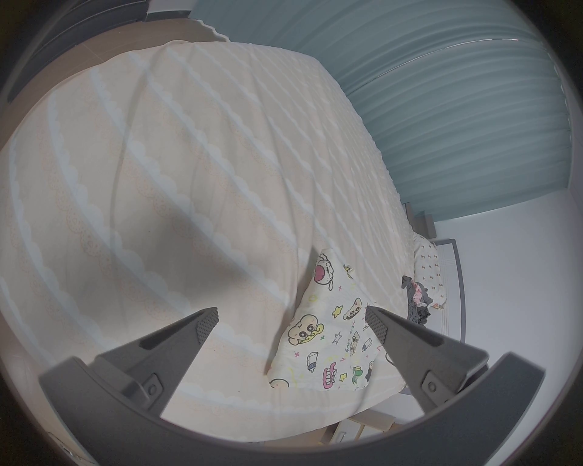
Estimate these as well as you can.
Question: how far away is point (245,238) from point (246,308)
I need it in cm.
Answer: 8.5

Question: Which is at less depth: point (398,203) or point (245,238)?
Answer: point (245,238)

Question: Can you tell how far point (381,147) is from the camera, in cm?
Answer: 116.9

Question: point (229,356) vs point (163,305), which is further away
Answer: point (229,356)

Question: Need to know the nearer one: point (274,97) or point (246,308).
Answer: point (246,308)

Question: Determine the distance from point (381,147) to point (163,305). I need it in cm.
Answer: 162.9

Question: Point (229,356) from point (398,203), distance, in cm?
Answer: 131.7

